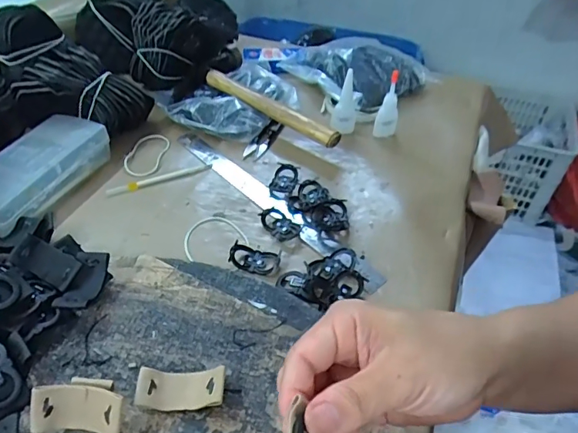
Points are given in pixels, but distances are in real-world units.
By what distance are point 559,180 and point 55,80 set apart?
131.2 centimetres

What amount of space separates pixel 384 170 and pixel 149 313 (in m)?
0.306

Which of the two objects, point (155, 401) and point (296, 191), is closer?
point (155, 401)

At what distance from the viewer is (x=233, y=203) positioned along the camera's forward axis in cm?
50.4

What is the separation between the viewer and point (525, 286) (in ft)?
4.074

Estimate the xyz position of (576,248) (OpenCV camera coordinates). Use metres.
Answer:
(0.834, 0.093, 1.371)

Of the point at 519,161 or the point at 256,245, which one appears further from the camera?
the point at 519,161

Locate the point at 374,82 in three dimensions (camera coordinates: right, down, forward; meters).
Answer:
(0.113, -0.176, 0.623)

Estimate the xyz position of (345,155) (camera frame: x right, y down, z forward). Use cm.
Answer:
(6.8, -7.4, 56.8)

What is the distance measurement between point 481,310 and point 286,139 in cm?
77.6

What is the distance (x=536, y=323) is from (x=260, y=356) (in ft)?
0.632

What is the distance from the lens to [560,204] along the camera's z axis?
55.00 inches

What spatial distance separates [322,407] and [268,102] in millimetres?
416

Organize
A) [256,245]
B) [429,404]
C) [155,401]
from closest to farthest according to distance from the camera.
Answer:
[429,404]
[155,401]
[256,245]

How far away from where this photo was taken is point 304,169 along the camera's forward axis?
0.536 meters

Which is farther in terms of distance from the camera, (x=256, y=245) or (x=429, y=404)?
(x=256, y=245)

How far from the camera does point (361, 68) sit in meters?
0.620

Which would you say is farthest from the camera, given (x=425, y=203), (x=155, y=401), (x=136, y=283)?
(x=425, y=203)

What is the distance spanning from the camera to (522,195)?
137.4cm

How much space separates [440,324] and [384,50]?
0.500m

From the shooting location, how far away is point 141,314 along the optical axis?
0.380 meters

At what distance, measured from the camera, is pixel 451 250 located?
0.471m

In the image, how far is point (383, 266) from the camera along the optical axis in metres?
0.447
